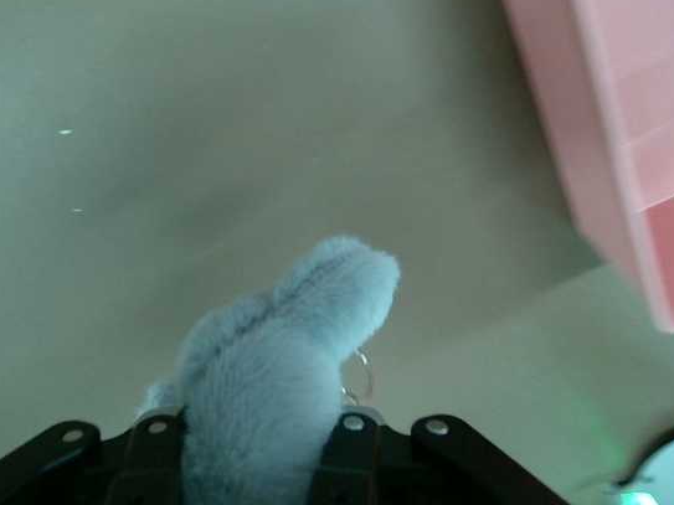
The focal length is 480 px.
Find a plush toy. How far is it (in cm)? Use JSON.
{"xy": [258, 386], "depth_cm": 12.3}
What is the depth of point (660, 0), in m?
0.294
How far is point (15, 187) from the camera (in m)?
0.333
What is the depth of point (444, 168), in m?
0.338
